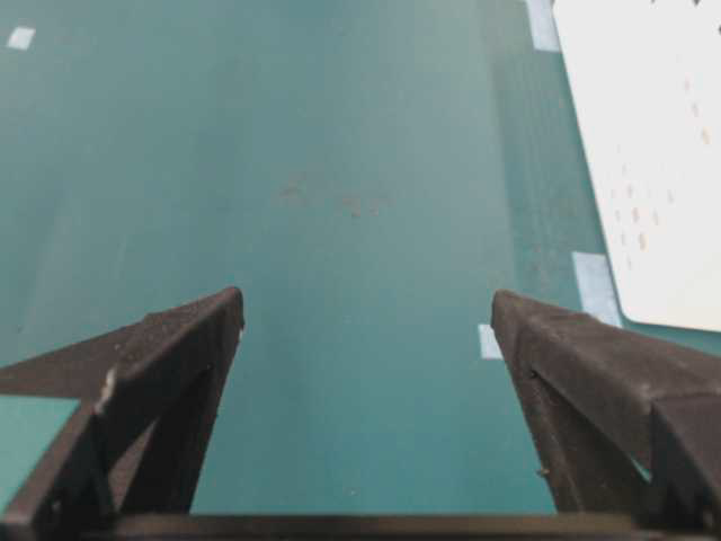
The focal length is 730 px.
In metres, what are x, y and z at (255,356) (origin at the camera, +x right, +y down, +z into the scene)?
(-0.043, 0.032, 0.313)

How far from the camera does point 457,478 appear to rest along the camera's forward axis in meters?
0.295

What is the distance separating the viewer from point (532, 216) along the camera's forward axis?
389 mm

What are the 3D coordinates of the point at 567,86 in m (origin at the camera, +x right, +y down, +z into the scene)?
(0.133, -0.123, 0.462)

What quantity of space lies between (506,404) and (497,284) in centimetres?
6.5

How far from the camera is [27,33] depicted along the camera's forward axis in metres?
0.408

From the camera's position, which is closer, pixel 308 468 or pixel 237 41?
pixel 308 468

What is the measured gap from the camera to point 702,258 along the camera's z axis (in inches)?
12.06

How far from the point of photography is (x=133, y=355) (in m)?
0.106

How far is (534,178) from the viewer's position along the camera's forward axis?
0.407m

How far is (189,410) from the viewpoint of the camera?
0.424 ft

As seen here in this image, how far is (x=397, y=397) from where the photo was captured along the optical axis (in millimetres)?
313

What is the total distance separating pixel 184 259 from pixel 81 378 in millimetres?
244

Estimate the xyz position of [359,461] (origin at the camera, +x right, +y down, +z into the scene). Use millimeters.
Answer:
(2, 72, 292)

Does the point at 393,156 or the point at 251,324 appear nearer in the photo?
the point at 251,324

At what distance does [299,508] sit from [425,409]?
2.71 inches

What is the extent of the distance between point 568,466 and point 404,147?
30.3cm

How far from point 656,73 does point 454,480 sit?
8.20 inches

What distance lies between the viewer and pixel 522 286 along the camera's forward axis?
14.15 inches

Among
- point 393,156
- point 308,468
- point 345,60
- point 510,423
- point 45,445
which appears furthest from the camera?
point 345,60

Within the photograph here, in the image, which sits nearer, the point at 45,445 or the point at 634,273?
the point at 45,445

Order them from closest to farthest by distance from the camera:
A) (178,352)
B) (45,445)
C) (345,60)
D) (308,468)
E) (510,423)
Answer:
(45,445)
(178,352)
(308,468)
(510,423)
(345,60)

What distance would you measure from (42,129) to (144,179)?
61 millimetres
